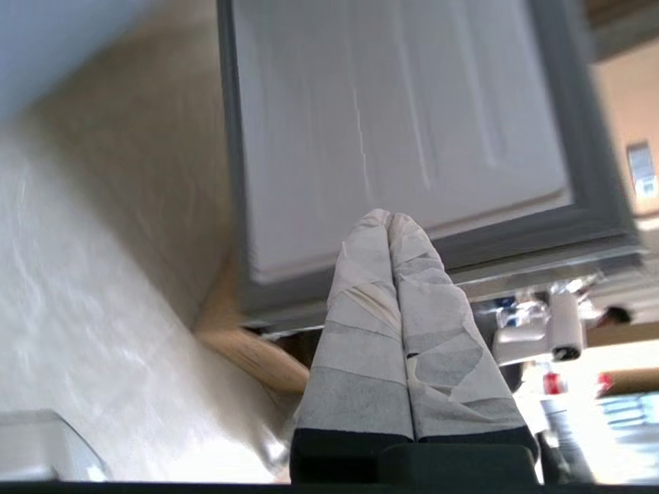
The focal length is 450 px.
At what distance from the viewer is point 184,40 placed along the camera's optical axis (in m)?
1.818

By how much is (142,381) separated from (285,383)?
51.4cm

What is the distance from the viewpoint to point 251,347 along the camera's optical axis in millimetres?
1322

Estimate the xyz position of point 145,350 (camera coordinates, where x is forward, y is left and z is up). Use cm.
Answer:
(129.3, 52.4, -29.6)

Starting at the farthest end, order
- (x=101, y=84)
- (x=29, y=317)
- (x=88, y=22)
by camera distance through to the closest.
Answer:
(x=101, y=84), (x=29, y=317), (x=88, y=22)

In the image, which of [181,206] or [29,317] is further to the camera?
[181,206]

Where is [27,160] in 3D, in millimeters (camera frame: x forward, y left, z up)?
(1200, 788, 225)

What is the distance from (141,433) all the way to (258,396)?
45.6 cm

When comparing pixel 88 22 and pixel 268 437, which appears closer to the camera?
pixel 88 22

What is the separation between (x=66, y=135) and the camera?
4.288 feet

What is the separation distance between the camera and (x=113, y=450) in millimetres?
1145

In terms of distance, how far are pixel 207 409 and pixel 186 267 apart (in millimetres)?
456

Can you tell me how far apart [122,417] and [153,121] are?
0.969 metres

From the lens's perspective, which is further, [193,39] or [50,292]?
[193,39]

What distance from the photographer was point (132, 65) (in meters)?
1.580

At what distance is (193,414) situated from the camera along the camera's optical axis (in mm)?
1354

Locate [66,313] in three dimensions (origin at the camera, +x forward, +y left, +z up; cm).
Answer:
(116.4, 66.9, -16.9)

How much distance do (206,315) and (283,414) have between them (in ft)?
1.601

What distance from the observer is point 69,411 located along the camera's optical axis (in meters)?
1.099

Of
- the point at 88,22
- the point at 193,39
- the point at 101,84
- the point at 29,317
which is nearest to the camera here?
the point at 88,22

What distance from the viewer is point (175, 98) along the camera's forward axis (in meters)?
1.695

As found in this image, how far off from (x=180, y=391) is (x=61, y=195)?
0.645m

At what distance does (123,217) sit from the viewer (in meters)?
1.379
